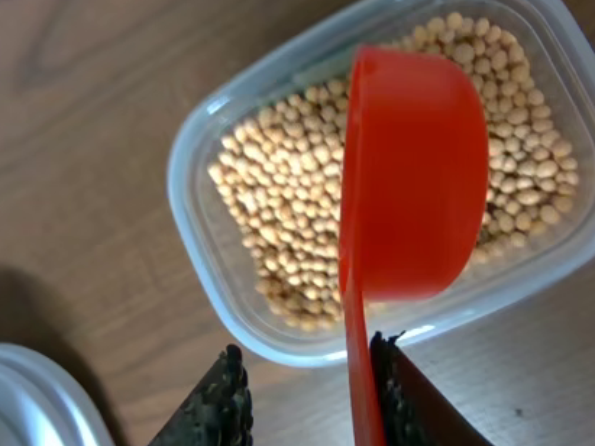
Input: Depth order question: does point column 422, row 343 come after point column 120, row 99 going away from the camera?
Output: No.
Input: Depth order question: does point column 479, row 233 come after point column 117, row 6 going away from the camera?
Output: No.
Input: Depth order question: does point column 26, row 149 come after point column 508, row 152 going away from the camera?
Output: Yes.
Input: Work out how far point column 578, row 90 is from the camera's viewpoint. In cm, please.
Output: About 15.8 centimetres.
